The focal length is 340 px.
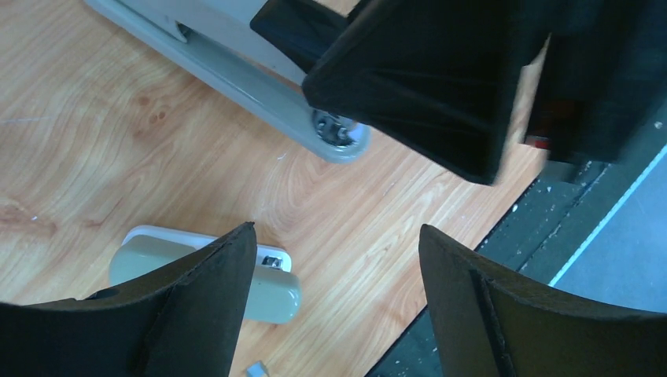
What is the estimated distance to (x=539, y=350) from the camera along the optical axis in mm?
60

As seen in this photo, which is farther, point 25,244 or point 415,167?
point 415,167

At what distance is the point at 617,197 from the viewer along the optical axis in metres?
0.371

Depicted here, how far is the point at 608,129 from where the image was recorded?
2.81 inches

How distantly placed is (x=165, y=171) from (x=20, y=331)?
0.176 m

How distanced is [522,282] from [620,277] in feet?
1.527

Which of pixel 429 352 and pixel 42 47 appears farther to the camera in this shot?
pixel 429 352

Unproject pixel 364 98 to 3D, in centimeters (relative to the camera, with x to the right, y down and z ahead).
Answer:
(0.8, -3.1, 11.4)

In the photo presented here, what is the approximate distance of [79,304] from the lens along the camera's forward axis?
0.062 metres

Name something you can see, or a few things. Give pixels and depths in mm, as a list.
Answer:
- pale rounded bar (275, 292): 195 mm
- stapler (236, 75): 163 mm

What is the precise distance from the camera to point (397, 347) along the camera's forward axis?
1.046ft

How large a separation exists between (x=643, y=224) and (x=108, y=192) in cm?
54.7

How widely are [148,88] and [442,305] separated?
0.186 metres

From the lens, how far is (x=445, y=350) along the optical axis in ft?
0.365

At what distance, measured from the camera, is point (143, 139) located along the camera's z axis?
7.63 inches

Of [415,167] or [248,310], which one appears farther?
[415,167]

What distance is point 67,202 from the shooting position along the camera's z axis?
189 millimetres

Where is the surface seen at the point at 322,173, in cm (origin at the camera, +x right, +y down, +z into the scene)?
(-1.2, -1.3, 24.1)
